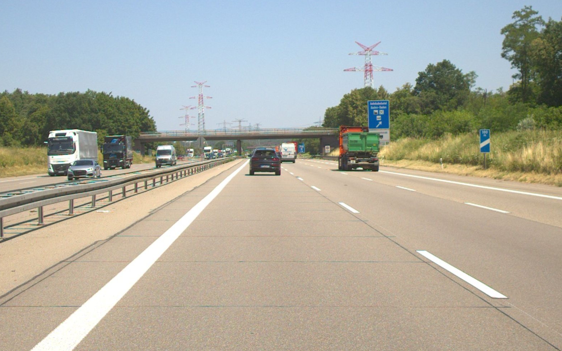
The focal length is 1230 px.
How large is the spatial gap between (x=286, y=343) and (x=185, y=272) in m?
5.63

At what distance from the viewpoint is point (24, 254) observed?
1800 centimetres

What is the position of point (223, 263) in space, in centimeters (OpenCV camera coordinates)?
(-77, 118, 1657)

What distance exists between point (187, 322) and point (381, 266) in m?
5.81

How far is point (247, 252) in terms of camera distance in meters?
18.1

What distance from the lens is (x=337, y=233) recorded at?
22.6m

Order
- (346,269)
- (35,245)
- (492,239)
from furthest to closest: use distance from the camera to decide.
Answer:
(492,239) → (35,245) → (346,269)

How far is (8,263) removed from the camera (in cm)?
1646

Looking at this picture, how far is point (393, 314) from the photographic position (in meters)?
11.4

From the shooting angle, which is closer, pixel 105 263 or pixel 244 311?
pixel 244 311

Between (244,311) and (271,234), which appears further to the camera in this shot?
(271,234)

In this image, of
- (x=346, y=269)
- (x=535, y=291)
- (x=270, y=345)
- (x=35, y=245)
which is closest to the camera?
(x=270, y=345)

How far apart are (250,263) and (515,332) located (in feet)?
21.7

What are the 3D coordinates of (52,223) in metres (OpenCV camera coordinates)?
(-4.69, 0.99, 25.30)

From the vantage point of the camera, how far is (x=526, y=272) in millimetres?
15610

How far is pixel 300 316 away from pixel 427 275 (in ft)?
13.4

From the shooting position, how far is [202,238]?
68.1 ft

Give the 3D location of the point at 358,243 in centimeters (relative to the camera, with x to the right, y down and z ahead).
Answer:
(125, 109, 2000)

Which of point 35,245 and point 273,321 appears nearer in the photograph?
point 273,321

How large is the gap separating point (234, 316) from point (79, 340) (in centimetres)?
178

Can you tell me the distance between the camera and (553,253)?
59.9ft

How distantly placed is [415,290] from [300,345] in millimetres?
4062

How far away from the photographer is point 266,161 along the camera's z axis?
251 ft
